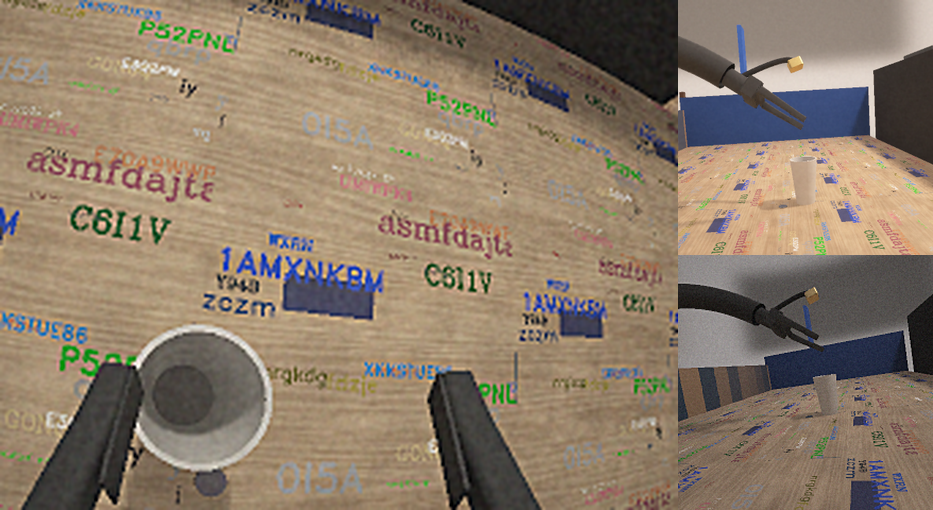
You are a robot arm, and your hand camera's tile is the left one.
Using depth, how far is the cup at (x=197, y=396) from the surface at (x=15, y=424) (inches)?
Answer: 5 inches
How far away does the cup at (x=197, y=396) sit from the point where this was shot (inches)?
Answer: 12 inches
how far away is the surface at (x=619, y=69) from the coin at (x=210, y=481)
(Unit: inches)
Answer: 32 inches
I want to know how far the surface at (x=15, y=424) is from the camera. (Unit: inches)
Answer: 10 inches
